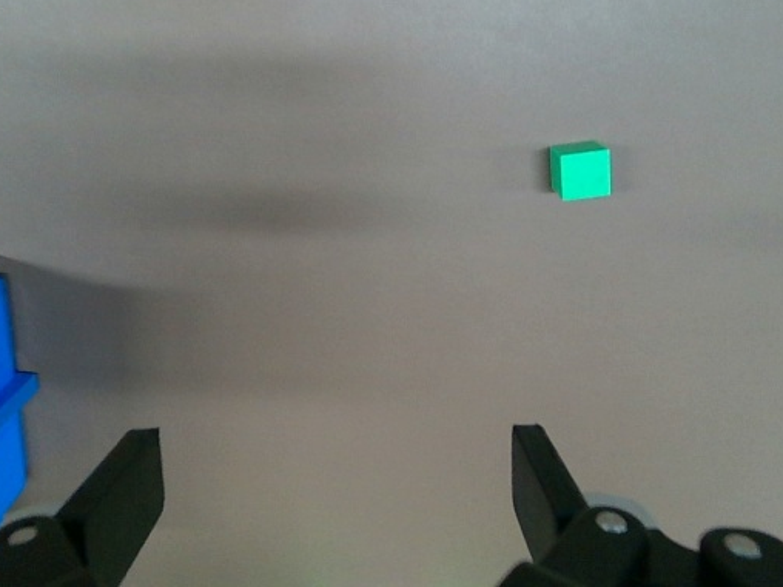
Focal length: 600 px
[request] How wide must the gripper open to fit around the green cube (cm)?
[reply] about 4.1 cm
